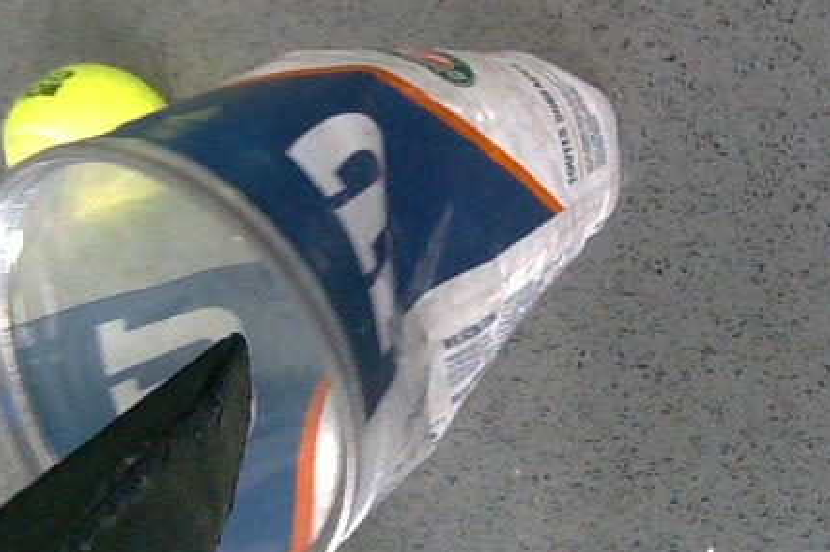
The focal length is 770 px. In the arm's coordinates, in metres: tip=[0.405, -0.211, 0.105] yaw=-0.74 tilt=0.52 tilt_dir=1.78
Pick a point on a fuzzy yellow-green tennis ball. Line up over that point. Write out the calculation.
Fuzzy yellow-green tennis ball: at (81, 100)
Spot straight below the gripper: (733, 162)
Gap right in the image ≈ -0.249 m
Gap up in the image ≈ 0.010 m
Image right, in the arm's axes = (cos(yaw), sin(yaw)) = (cos(-0.74), sin(-0.74)) = (0.738, -0.674)
Image up, in the arm's axes = (-sin(yaw), cos(yaw)) = (0.674, 0.738)
Move = gap right × image right + gap up × image up = -0.249 × (0.738, -0.674) + 0.010 × (0.674, 0.738) = (-0.177, 0.175) m
Target = tip + move = (0.405, -0.211) + (-0.177, 0.175) = (0.228, -0.036) m
Length of the move = √((-0.177)² + 0.175²) = 0.249 m
Lined up to begin with (within 0.02 m)? 0.249 ≥ 0.02, so no
